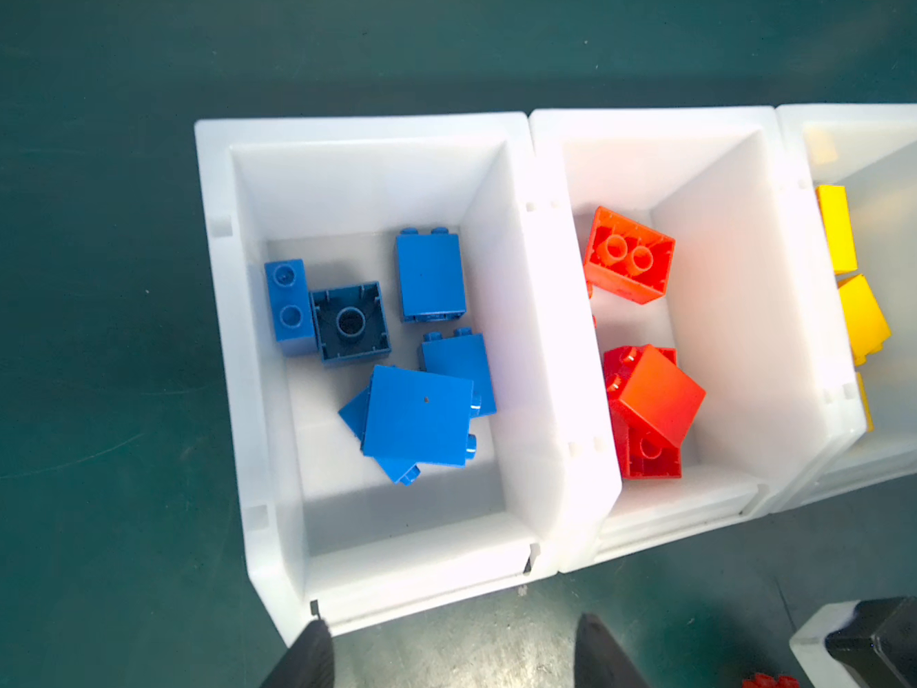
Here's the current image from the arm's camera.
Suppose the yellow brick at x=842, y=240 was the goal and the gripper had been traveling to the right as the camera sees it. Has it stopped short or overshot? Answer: stopped short
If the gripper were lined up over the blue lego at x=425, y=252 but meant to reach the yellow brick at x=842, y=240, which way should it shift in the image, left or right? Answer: right
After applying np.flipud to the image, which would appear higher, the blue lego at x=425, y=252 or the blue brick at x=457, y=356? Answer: the blue brick
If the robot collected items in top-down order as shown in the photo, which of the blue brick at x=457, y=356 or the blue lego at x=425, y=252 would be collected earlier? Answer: the blue lego
